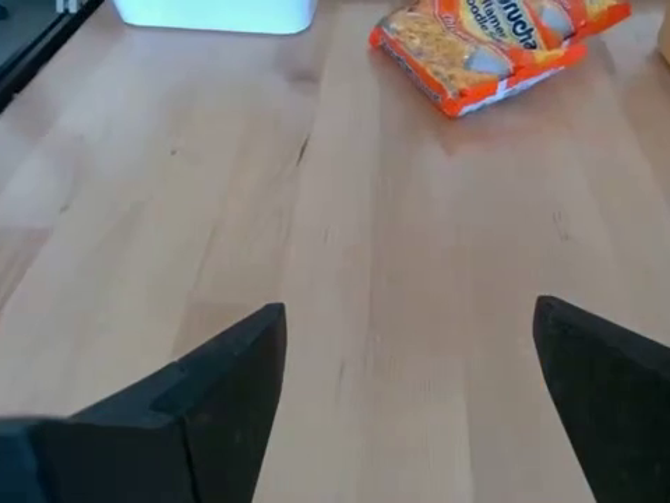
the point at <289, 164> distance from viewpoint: 12.1 in.
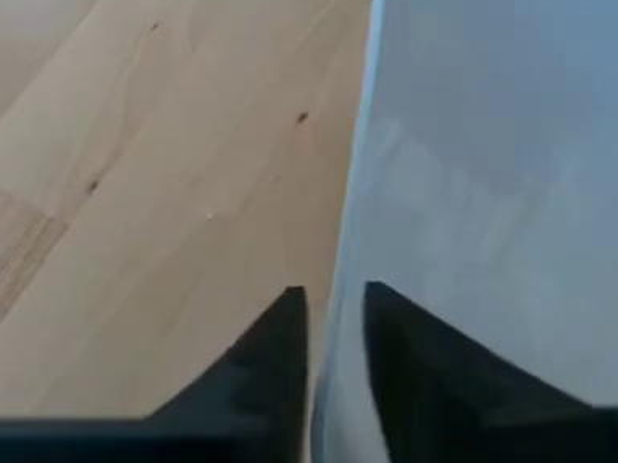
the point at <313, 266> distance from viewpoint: 6.4 in.
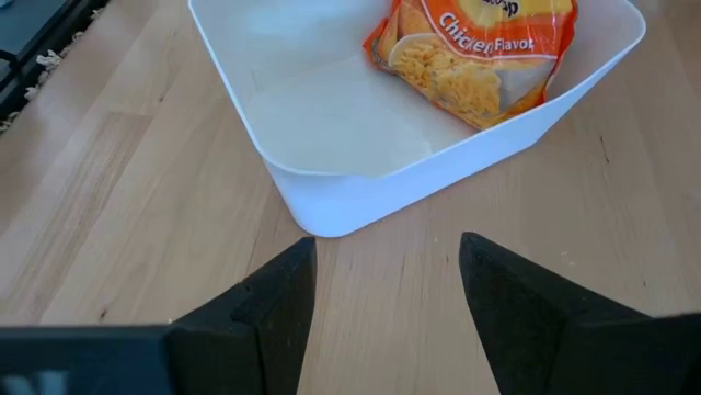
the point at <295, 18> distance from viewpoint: 9.4 in.
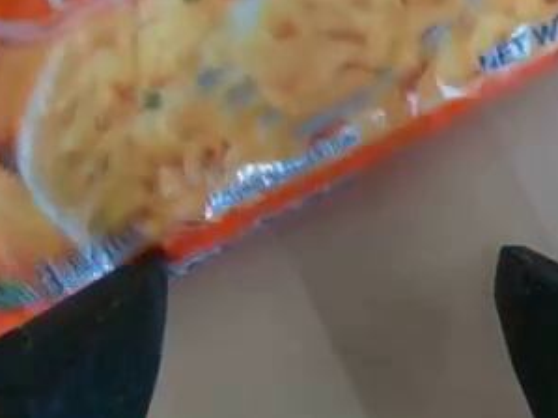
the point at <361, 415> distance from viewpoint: 4.8 in.
